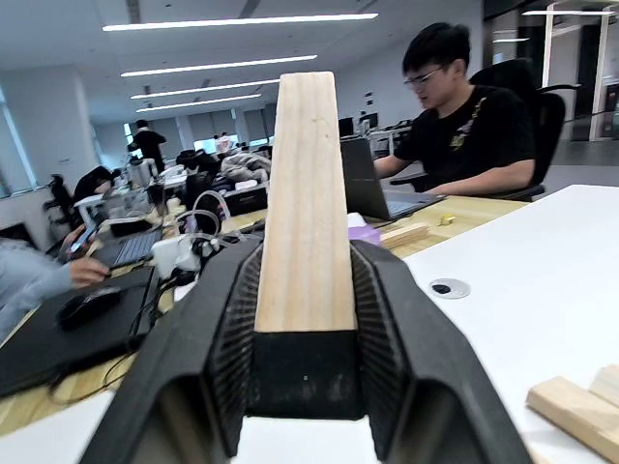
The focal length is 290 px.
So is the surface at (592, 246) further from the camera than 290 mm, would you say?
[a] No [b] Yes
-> [b] Yes
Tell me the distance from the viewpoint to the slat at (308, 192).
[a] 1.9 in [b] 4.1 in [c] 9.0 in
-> [b] 4.1 in
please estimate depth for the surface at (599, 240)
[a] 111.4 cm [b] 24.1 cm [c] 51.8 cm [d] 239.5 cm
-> [c] 51.8 cm
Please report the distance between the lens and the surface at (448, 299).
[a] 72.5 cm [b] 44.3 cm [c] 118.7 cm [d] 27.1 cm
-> [b] 44.3 cm
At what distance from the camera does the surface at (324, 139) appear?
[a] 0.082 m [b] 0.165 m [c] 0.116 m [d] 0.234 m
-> [c] 0.116 m
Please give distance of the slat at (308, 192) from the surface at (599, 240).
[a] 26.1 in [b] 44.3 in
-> [a] 26.1 in
